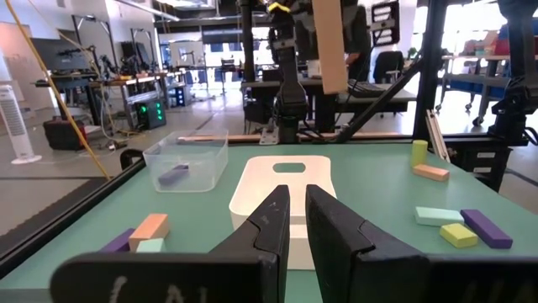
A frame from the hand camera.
If I poke the right side of the purple bar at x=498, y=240, as seen in the image, does it move closer to the mint-green cube at x=152, y=245?
yes
Which direction, left or right from the camera's perspective, does the purple bar travel if someone pushes it directly away from the mint-green cube at x=152, y=245?
right
